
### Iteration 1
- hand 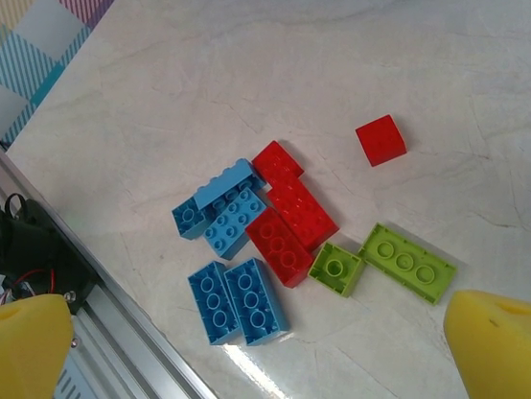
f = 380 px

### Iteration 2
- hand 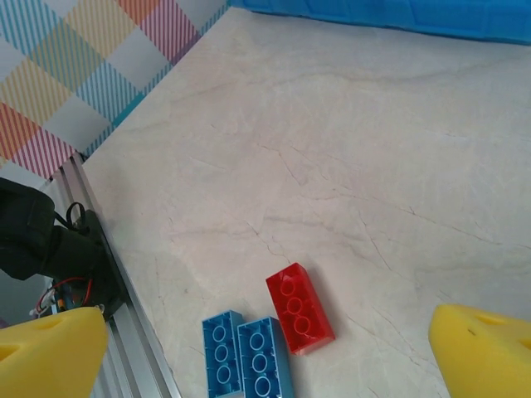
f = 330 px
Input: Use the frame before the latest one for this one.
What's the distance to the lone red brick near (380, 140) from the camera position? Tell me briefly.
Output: Roughly 314 millimeters.
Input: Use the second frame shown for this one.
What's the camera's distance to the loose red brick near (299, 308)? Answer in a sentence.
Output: Its depth is about 259 millimeters.
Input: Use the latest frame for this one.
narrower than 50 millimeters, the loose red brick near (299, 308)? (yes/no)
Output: yes
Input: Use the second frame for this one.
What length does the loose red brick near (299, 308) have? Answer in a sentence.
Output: It's 66 millimeters long.
